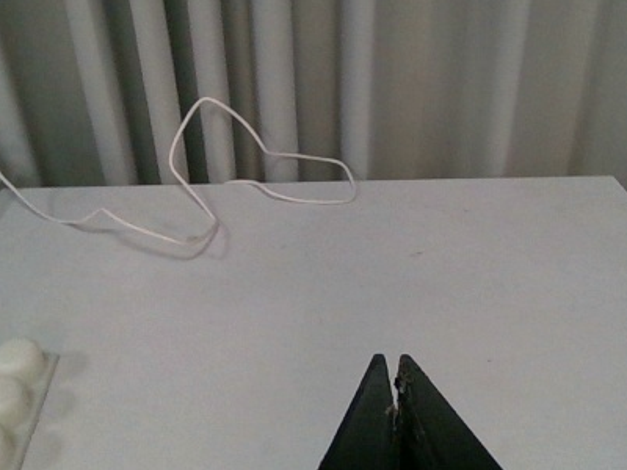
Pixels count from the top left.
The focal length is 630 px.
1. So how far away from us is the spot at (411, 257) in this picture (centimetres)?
47.9
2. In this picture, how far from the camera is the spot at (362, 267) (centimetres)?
47.0
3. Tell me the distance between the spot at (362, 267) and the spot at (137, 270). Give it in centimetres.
17.0
